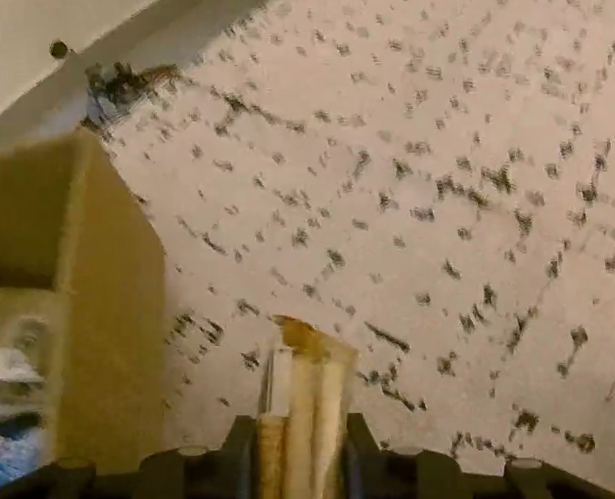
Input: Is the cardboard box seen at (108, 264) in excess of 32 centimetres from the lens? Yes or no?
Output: no
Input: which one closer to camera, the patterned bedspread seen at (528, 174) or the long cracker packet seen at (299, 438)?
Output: long cracker packet
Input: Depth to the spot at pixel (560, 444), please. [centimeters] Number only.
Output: 17.2
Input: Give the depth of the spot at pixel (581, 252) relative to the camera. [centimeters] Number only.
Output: 22.0
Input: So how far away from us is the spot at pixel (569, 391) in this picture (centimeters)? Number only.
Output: 18.3
